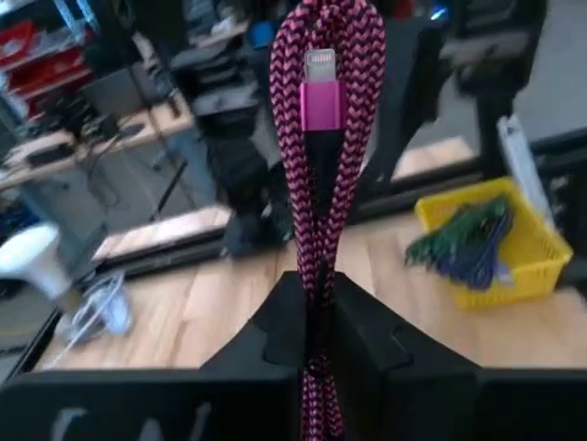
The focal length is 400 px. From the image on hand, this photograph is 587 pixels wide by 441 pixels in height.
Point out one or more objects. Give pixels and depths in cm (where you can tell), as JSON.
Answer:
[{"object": "pink-and-black braided cable", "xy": [323, 184]}, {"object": "pink-sheathed connector", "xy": [317, 90], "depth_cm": 8.5}]

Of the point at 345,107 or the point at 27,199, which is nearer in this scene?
the point at 345,107

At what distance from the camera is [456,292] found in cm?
40.9

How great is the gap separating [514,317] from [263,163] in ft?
1.188

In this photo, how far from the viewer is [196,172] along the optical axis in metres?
2.198

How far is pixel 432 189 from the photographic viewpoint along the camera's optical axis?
59.0cm

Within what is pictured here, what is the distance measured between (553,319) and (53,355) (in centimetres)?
66.4

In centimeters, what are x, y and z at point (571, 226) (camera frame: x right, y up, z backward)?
(39.4, -0.8, -56.9)

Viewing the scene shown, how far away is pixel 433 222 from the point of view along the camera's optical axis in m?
0.492

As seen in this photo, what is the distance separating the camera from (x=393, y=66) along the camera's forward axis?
0.584 ft

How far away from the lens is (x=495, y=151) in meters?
0.517

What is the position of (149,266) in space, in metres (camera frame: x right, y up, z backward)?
(-0.252, -0.080, -0.682)

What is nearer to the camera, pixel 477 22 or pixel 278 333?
pixel 278 333

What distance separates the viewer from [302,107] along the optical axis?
0.086 m

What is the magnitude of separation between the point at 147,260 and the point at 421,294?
0.478 meters

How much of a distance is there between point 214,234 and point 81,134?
1677mm

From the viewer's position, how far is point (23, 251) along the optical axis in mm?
533
